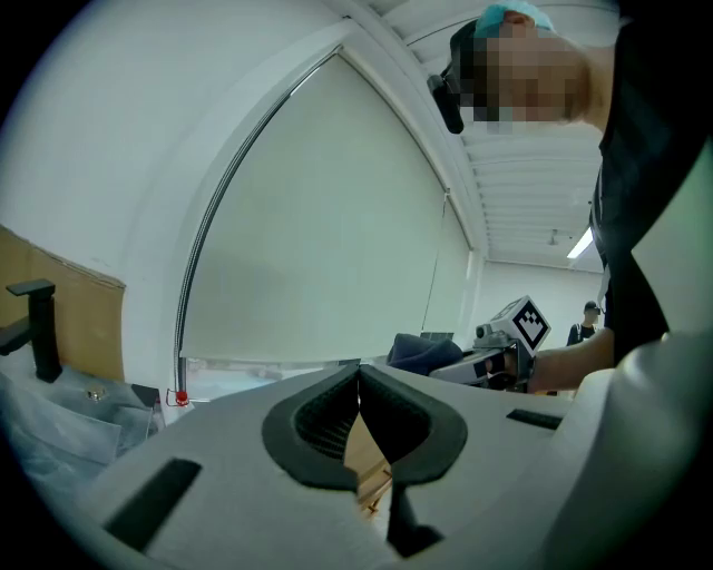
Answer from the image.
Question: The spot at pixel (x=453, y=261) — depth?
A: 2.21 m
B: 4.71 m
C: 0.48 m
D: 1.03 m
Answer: A: 2.21 m

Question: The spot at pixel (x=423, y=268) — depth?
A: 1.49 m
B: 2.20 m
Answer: A: 1.49 m

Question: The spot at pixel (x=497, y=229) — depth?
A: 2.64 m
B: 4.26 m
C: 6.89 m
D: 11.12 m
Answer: A: 2.64 m

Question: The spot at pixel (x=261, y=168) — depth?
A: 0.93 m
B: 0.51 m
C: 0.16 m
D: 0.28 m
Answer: B: 0.51 m

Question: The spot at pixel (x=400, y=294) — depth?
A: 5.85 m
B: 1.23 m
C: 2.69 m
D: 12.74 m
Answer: B: 1.23 m

